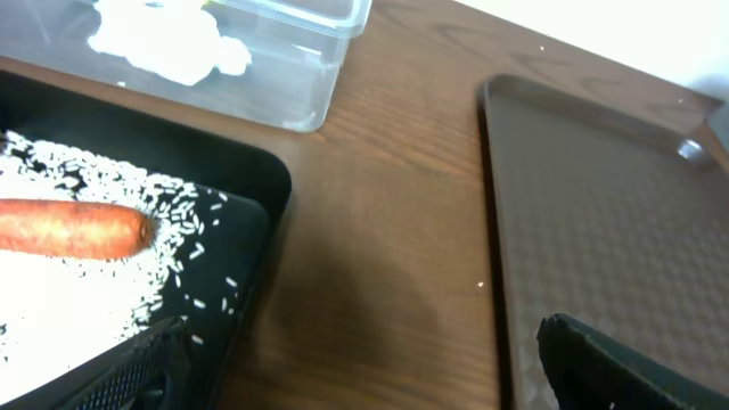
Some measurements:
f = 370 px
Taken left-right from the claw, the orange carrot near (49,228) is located fifteen centimetres to the left.
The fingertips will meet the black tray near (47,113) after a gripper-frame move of nineteen centimetres to the left, three centimetres up and fourteen centimetres forward.
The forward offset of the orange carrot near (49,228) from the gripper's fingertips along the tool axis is eight centimetres.
